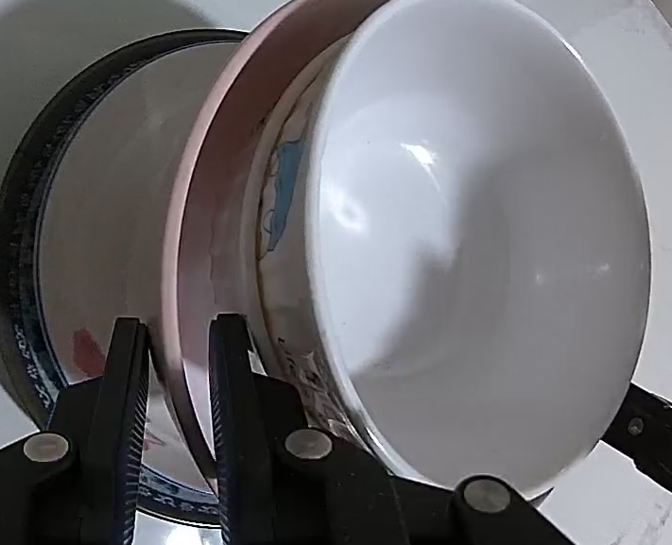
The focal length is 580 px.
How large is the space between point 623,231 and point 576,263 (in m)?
0.02

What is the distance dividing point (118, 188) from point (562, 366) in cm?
14.8

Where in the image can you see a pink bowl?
(215, 149)

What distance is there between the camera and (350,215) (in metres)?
0.16

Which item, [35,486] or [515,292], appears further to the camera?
[515,292]

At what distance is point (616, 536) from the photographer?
1.422 ft

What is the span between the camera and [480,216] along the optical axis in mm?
179

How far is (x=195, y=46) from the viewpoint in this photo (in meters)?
0.20

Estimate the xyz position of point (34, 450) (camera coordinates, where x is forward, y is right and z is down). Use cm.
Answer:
(7.2, -4.1, 2.7)

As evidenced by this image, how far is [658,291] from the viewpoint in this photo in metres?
0.50

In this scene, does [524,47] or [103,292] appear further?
[103,292]

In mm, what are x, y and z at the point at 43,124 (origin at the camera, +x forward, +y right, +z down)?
(177, -99, -50)

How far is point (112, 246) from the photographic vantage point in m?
0.17

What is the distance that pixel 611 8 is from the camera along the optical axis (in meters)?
0.55

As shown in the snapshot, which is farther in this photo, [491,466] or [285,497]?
[491,466]

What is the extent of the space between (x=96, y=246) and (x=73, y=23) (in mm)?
118

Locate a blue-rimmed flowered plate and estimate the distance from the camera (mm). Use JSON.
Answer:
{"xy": [18, 224], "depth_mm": 171}

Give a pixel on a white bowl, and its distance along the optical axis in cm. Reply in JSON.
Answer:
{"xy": [472, 224], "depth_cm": 18.0}

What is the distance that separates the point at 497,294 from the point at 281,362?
0.286 ft

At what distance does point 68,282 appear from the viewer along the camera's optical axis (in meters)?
0.17
